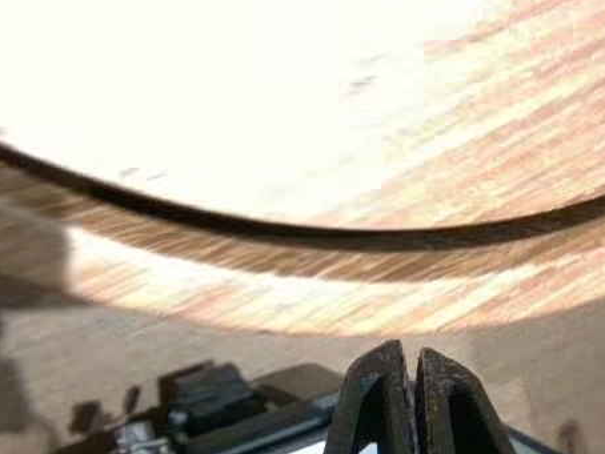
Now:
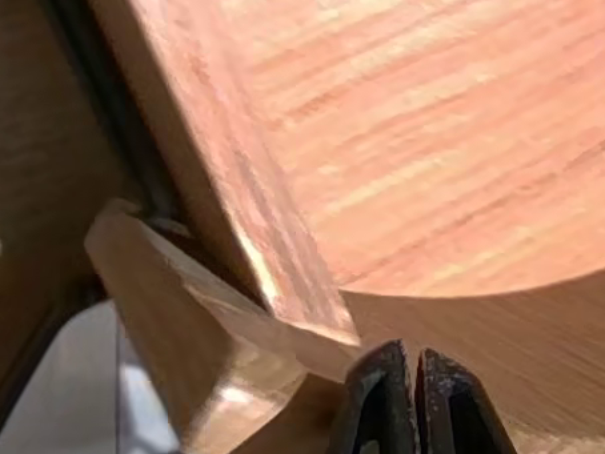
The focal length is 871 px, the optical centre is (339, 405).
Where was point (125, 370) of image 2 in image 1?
out of view
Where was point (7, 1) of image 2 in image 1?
hidden
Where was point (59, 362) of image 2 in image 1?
out of view
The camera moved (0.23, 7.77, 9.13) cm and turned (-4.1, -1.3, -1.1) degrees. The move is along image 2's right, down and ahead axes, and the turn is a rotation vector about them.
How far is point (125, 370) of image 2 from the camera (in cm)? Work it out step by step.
In image 1: out of view, so can't triangulate
Estimated depth ≈ 45.8 cm
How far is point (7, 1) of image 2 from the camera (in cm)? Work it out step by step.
In image 1: hidden, so can't triangulate
Estimated depth ≈ 60.5 cm
